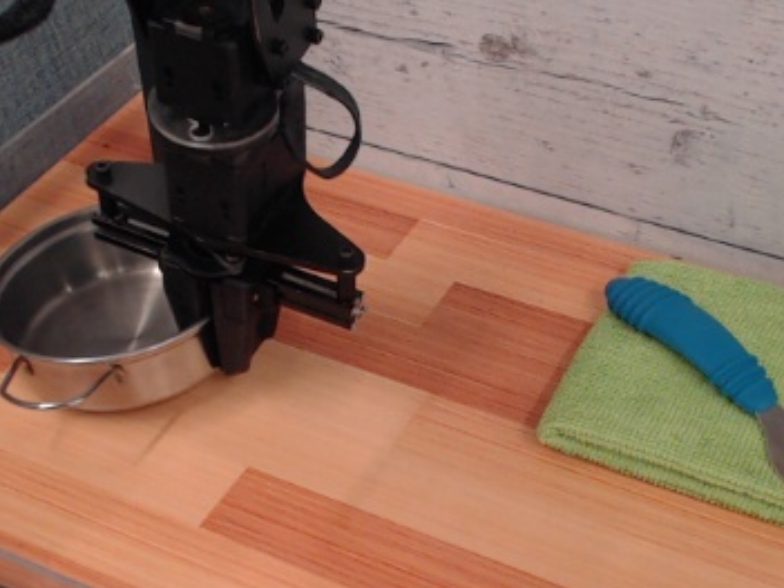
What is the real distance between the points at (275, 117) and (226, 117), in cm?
1.8
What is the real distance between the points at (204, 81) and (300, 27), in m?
0.034
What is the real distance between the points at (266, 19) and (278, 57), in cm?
1.9
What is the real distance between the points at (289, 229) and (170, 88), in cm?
6.5
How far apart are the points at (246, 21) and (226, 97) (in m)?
0.023
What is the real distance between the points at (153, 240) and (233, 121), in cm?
8.1
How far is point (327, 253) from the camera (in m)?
0.442
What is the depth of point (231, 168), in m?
0.418
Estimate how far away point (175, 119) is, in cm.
41.0
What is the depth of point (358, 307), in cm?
46.2
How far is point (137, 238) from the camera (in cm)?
47.4
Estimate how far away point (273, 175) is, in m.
0.445
